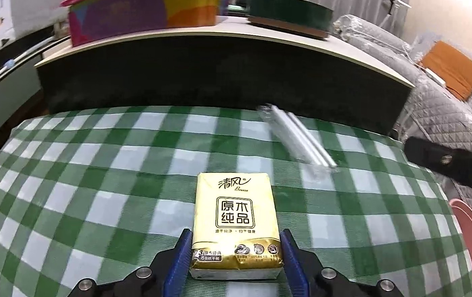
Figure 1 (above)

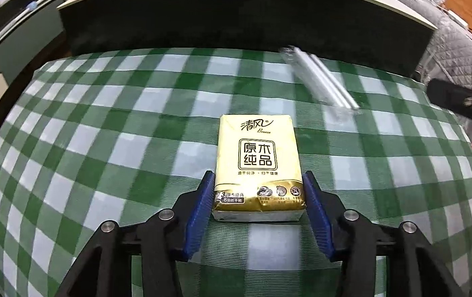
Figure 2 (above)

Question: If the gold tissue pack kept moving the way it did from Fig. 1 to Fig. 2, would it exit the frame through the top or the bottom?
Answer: The top.

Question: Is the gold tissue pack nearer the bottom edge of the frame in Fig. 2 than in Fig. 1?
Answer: No.

